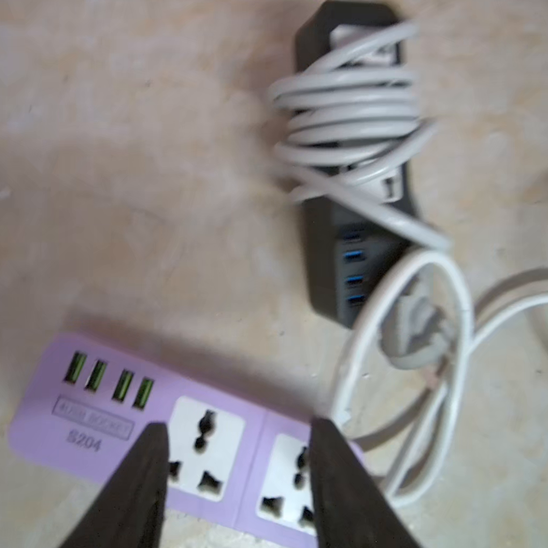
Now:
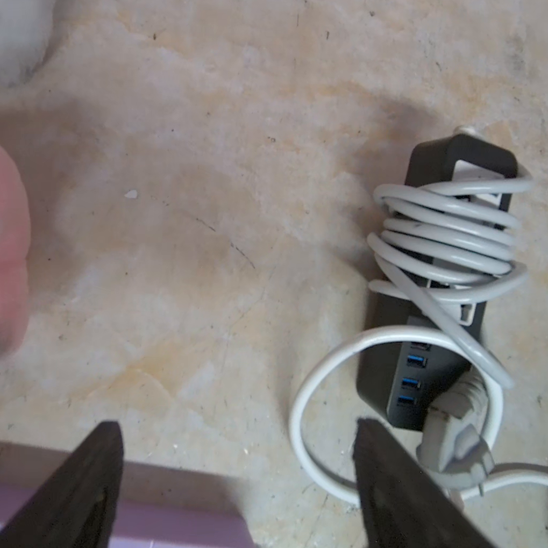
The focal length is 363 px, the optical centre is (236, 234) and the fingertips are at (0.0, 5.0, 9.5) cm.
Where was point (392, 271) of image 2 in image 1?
[302, 173]
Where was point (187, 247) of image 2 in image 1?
[85, 227]
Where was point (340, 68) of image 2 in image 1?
out of view
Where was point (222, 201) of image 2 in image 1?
[110, 166]
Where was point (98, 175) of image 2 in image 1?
out of view
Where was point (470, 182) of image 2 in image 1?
[351, 44]
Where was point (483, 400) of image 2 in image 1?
[429, 269]
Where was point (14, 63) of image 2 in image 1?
out of view
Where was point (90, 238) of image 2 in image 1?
out of view
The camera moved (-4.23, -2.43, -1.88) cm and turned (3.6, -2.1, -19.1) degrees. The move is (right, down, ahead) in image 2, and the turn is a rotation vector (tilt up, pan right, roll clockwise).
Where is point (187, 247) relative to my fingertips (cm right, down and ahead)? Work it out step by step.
In image 1: (85, 227)
Lens distortion: small
Without the rotation = (85, 227) rotated by (-3.6, 2.1, 19.1) degrees = (107, 203)
Parallax in x = 107 - 187 = -80 px
Pixels from centre = 107 - 236 = -129 px
Depth = (focal length * move right - pixels from centre * move ahead) / parallax = (363 * (-4.23) - (-129) * (-1.88)) / (-80) = (-1535.49 - 242.52) / (-80) = -1778.01 / (-80) = 22.2 cm
Right of the camera = (x - centre x) * depth / focal length = (187 - 236) * 22.2 / 363 = -3.0 cm
Down from the camera = (y - centre y) * depth / focal length = (247 - 234) * 22.2 / 363 = 0.8 cm
From the fingertips = (right, down, depth) - fingertips = (-3.0, 0.8, 22.2) - (0.0, 5.0, 9.5) = (-3.0, -4.2, 12.7) cm
Between the fingers? no
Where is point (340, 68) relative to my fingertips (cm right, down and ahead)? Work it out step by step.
In image 1: out of view, so can't triangulate
Depth by eye ≈ 27.5 cm
Right of the camera ≈ 7.9 cm
Down from the camera ≈ -11.8 cm
From the fingertips = (right, down, depth) - fingertips = (7.9, -11.8, 27.5) - (0.0, 5.0, 9.5) = (7.9, -16.8, 18.0) cm
Between the fingers? no
